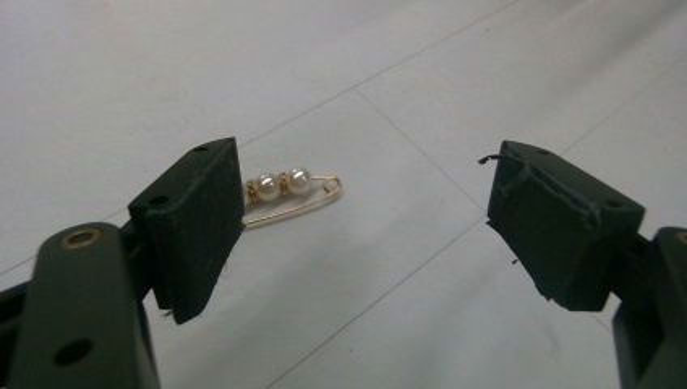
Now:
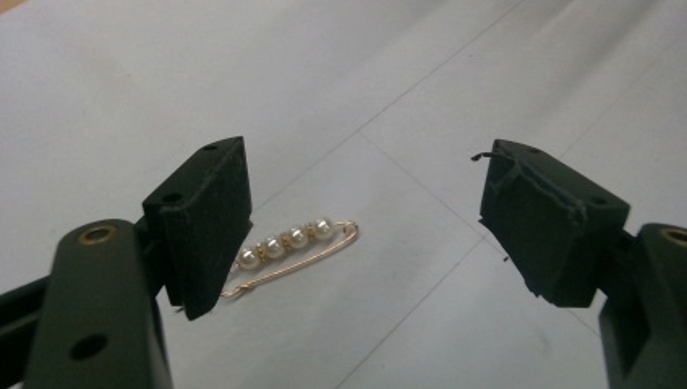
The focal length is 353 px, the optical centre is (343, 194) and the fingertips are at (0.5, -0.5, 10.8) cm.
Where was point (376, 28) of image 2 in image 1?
out of view
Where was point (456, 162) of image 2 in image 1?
[461, 131]
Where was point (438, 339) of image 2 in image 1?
[422, 324]
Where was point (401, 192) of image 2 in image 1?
[395, 154]
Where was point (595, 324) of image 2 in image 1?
[608, 326]
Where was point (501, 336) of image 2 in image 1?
[499, 329]
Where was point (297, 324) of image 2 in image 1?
[251, 288]
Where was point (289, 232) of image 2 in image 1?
[258, 180]
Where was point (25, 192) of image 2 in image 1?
out of view
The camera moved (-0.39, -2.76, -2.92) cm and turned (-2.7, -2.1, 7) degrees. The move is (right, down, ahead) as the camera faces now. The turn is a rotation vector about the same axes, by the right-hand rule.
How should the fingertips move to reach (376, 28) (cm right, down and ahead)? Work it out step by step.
In image 1: out of view, so can't triangulate
Depth by eye ≈ 25.0 cm
Right of the camera = (x − centre x) × depth / focal length = (376 − 343) × 25.0 / 353 = 2.3 cm
Down from the camera = (y − centre y) × depth / focal length = (28 − 194) × 25.0 / 353 = -11.8 cm
From the fingertips = (right, down, depth) − fingertips = (2.3, -11.8, 25.0) − (0.5, -0.5, 10.8) = (1.8, -11.3, 14.2) cm
Would the fingertips close on that exact spot? no
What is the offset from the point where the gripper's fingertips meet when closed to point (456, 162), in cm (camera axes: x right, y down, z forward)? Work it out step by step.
In image 1: (461, 131)
Lens distortion: small
Corrected for the turn = (461, 131) rotated by (2.7, 2.1, -7) degrees = (467, 98)
Shift in y = 98 − 162 = -64 px
Pixels from centre = 98 − 194 = -96 px
Depth = (focal length × move down − pixels from centre × move ahead) / shift = (353 × (-2.76) − (-96) × (-2.92)) / (-64) = (-974.28 − 280.32) / (-64) = -1254.6 / (-64) = 19.6 cm
Right of the camera = (x − centre x) × depth / focal length = (456 − 343) × 19.6 / 353 = 6.3 cm
Down from the camera = (y − centre y) × depth / focal length = (162 − 194) × 19.6 / 353 = -1.8 cm
From the fingertips = (right, down, depth) − fingertips = (6.3, -1.8, 19.6) − (0.5, -0.5, 10.8) = (5.8, -1.3, 8.8) cm
Would the fingertips close on that exact spot? no
